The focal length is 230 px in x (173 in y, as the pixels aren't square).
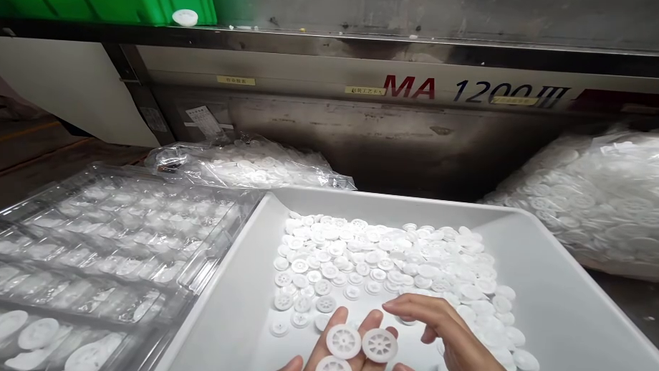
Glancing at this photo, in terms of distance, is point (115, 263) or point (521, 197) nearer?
point (115, 263)

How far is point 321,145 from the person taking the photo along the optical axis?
56.1 cm

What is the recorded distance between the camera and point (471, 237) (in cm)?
44.3

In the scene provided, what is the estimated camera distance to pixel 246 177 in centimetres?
40.5

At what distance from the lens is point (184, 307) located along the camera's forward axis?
25.0 centimetres

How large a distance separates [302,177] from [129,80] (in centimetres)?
43.5

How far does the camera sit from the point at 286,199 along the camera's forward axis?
17.65 inches

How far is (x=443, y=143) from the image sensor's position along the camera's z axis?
20.36 inches

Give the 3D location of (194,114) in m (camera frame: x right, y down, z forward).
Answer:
(-0.296, -0.206, 0.491)

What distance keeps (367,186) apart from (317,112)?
30.0 cm

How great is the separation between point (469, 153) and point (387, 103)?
9.90 inches

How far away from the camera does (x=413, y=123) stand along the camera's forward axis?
0.48 meters

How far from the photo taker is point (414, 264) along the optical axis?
0.39 meters

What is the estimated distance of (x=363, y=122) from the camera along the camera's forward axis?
1.595 ft

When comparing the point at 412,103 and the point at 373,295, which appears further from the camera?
the point at 412,103

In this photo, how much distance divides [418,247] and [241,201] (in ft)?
1.09

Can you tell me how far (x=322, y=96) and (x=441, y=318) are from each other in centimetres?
46.2

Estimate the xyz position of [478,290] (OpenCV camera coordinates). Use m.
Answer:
(0.225, 0.211, 0.360)

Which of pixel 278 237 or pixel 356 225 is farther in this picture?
pixel 356 225

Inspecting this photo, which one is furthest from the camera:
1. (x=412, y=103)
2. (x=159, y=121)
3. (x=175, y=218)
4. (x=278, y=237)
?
(x=159, y=121)

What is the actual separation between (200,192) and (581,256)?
0.65 m

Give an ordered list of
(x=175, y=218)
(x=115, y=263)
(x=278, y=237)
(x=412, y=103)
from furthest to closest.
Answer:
(x=412, y=103) → (x=278, y=237) → (x=175, y=218) → (x=115, y=263)

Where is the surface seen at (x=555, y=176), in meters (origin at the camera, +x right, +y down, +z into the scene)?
(0.368, -0.019, 0.394)
